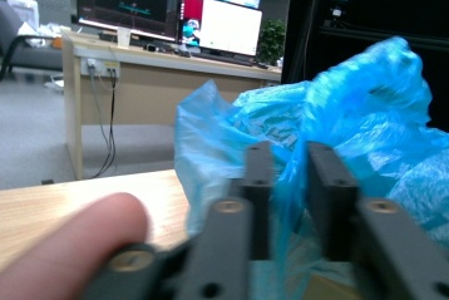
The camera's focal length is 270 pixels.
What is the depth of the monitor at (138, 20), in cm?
167.7
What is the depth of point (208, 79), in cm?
173.3
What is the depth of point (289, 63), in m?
1.650
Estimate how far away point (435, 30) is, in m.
1.163
